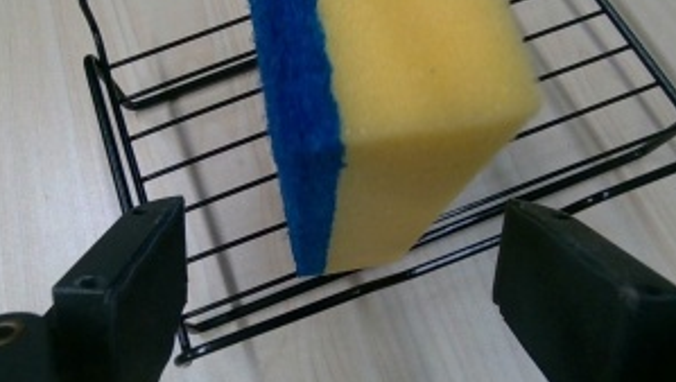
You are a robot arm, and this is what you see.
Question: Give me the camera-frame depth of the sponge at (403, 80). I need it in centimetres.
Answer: 6.6 cm.

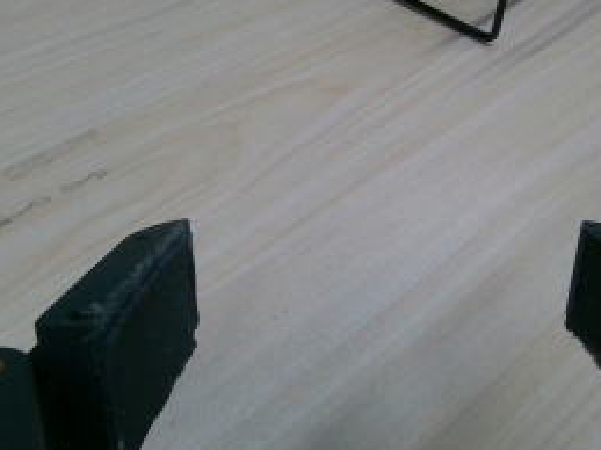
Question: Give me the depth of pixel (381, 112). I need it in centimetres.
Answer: 22.5 cm.

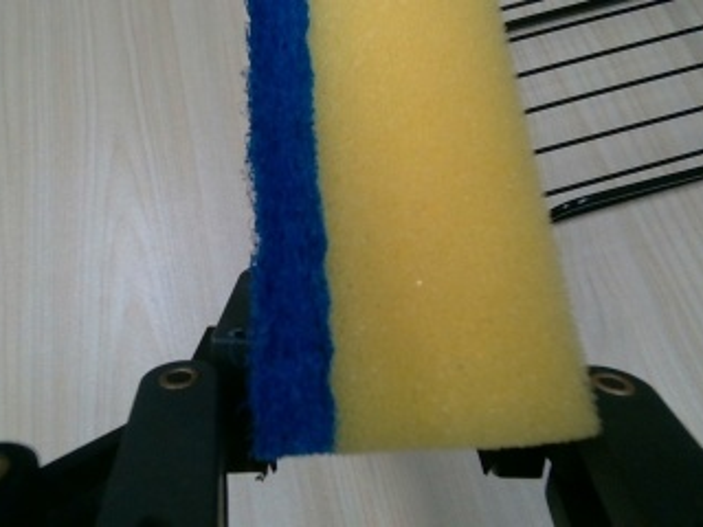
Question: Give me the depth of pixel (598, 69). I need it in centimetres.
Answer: 24.2 cm.

